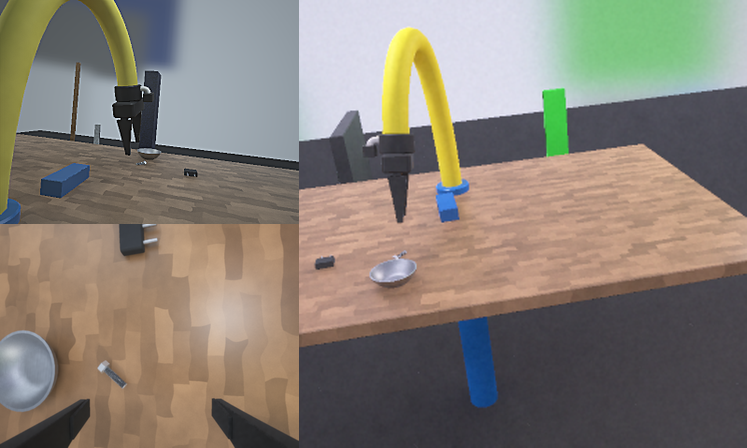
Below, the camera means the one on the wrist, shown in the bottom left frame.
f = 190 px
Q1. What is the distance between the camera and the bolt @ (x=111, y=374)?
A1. Somewhere near 0.203 m.

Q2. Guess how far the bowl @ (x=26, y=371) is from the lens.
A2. About 0.235 m from the camera.

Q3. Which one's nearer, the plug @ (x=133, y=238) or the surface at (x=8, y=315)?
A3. Going with the plug @ (x=133, y=238).

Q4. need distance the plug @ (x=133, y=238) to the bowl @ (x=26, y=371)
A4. That's roughly 0.207 m.

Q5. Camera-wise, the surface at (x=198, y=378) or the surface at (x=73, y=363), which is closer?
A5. The surface at (x=198, y=378) sits closer.

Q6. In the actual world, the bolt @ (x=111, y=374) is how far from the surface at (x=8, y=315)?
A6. Looks like 0.173 m.

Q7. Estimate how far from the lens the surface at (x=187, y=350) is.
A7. I'd say 0.195 m.

